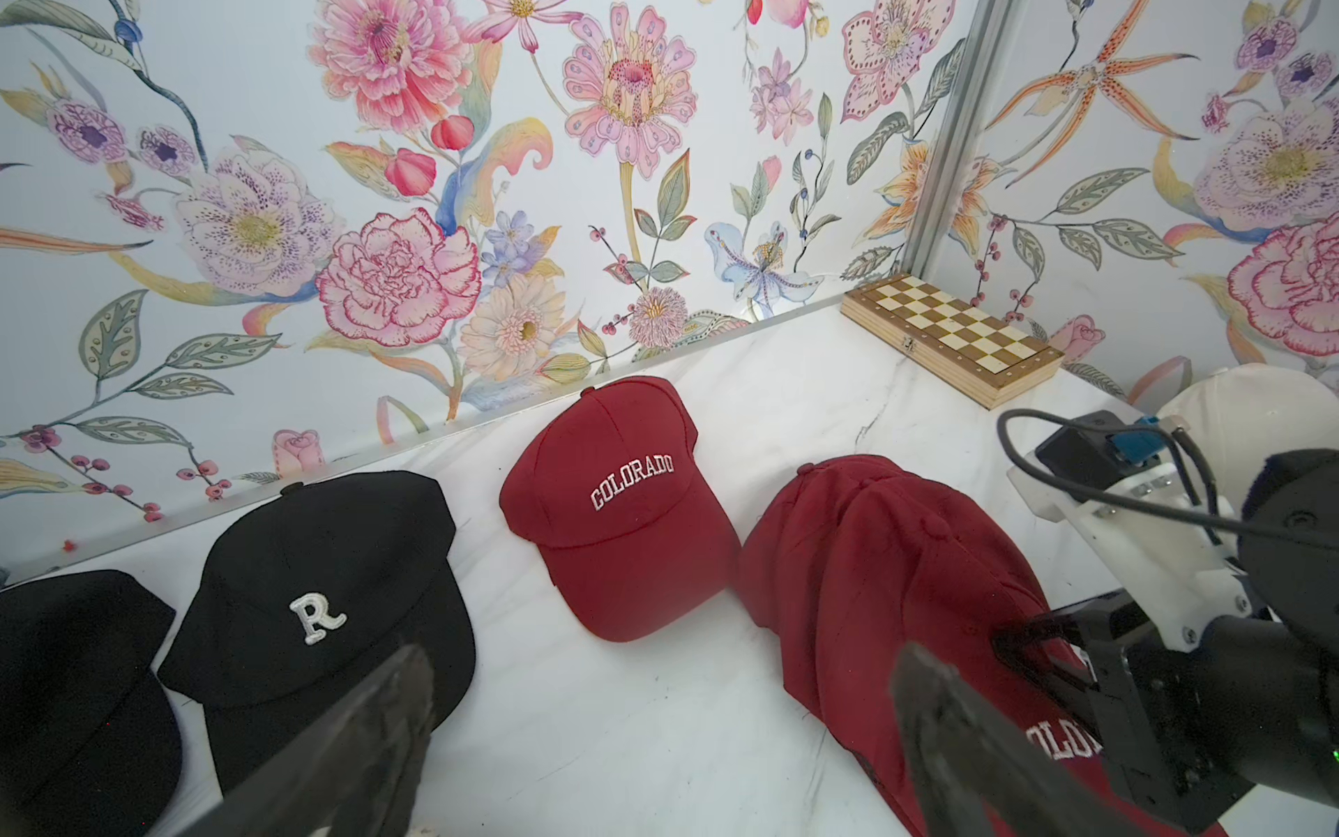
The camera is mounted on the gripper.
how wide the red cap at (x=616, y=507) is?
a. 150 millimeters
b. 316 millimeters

a. 150 millimeters

